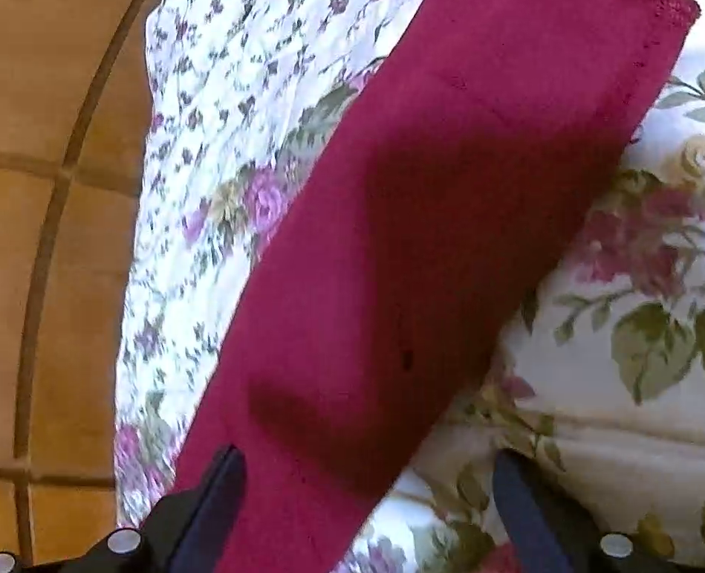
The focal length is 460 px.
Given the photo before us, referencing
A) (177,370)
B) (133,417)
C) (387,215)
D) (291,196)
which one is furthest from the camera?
(133,417)

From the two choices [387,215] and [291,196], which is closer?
[387,215]

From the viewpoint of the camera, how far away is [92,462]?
0.49 meters

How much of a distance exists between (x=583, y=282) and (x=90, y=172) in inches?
24.35

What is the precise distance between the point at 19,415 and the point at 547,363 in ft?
1.93

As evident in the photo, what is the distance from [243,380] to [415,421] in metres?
0.08

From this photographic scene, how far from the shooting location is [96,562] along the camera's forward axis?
0.06m

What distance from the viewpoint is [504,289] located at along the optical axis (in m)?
0.12

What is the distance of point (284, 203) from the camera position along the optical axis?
239mm

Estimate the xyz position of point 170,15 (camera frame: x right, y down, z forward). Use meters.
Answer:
(-0.226, -0.344, 0.466)

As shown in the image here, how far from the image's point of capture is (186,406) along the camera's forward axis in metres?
0.32

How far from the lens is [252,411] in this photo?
0.17 meters

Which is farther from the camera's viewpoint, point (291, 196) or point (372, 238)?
point (291, 196)

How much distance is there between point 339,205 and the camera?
16.0 centimetres

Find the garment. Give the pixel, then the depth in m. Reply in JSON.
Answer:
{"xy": [440, 212], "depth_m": 0.132}

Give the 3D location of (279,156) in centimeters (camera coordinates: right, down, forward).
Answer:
(-4.4, -7.9, 26.7)

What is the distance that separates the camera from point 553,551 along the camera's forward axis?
0.216ft

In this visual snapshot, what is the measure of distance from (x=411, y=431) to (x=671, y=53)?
0.442 ft
